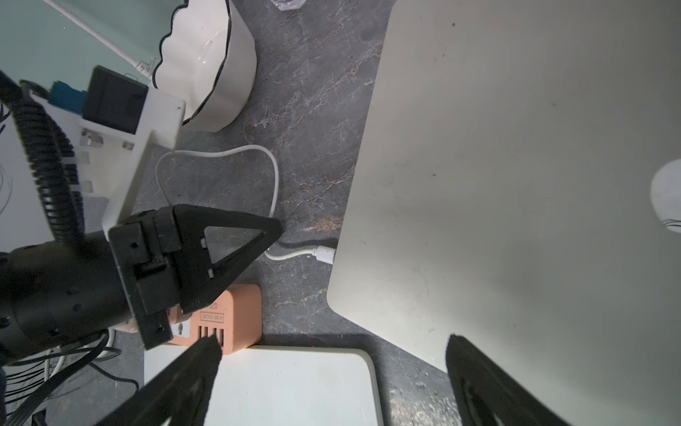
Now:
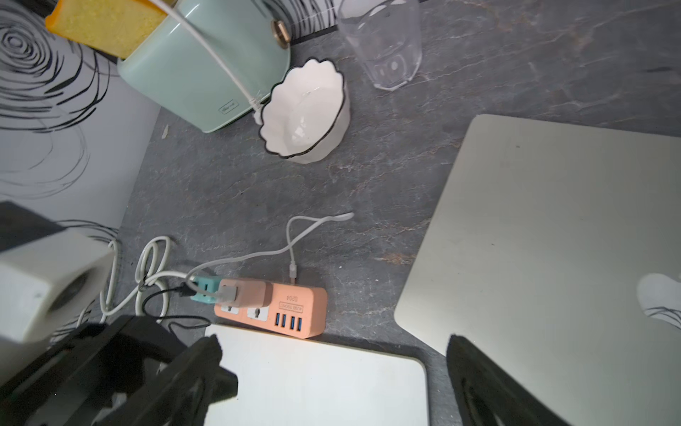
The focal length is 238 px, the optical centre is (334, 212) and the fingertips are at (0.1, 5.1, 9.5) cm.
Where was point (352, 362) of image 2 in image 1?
[291, 368]
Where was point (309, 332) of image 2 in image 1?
[233, 345]
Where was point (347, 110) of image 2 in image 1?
[249, 48]
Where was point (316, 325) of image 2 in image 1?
[246, 331]
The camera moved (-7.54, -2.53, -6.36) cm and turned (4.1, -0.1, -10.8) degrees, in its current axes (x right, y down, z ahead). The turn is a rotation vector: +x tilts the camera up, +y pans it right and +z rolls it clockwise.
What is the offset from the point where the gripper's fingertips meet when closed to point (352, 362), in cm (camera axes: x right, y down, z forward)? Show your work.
Same point in image 1: (291, 368)
Lens distortion: small
Without the rotation = (291, 368) rotated by (-4.1, 0.1, 10.8) degrees = (258, 382)
Parallax in x = 258 - 352 = -94 px
Pixels from centre = 258 - 334 = -76 px
Depth = (focal length * move right - pixels from centre * move ahead) / parallax = (238 * (-7.54) - (-76) * (-6.36)) / (-94) = (-1794.52 - 483.36) / (-94) = -2277.88 / (-94) = 24.2 cm
Right of the camera: about 1.9 cm
Down from the camera: about 14.3 cm
From the fingertips = (right, down, depth) - fingertips = (1.9, 14.3, 24.2) - (0.1, 5.1, 9.5) = (1.8, 9.2, 14.7) cm
Is that point where the fingertips would close? no
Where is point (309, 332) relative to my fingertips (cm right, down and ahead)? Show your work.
Same point in image 1: (233, 345)
Lens distortion: small
Without the rotation = (233, 345) rotated by (-4.1, 0.1, 10.8) degrees = (204, 346)
Parallax in x = 204 - 309 = -105 px
Pixels from centre = 204 - 334 = -130 px
Depth = (focal length * move right - pixels from centre * move ahead) / parallax = (238 * (-7.54) - (-130) * (-6.36)) / (-105) = (-1794.52 - 826.8) / (-105) = -2621.32 / (-105) = 25.0 cm
Right of the camera: about -2.5 cm
Down from the camera: about 11.8 cm
From the fingertips = (right, down, depth) - fingertips = (-2.5, 11.8, 25.0) - (0.1, 5.1, 9.5) = (-2.6, 6.7, 15.5) cm
Is that point where the fingertips would close? no
